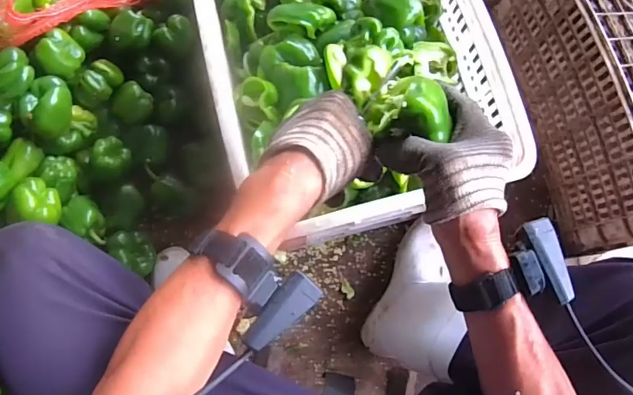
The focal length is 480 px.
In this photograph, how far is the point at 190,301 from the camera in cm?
29.9

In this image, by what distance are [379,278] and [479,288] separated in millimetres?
447

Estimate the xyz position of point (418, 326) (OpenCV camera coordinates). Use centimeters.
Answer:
(12.9, 15.8, 56.9)

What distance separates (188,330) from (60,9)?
1.842ft

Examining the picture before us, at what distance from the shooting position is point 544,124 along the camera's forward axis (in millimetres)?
785

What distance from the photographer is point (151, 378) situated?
27.4 cm

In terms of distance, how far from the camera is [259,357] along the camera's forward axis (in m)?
0.711

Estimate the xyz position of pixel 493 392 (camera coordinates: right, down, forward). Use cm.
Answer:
(14.0, 14.8, 33.1)

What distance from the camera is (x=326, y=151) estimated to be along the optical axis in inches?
13.87

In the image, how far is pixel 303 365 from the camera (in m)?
0.739

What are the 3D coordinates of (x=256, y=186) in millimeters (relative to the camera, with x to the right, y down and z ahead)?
(-43, -8, 344)

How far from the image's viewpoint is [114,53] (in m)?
0.700

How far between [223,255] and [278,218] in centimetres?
4.6

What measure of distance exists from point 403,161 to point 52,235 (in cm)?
27.0

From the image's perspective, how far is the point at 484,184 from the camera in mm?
333

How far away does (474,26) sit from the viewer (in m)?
0.570
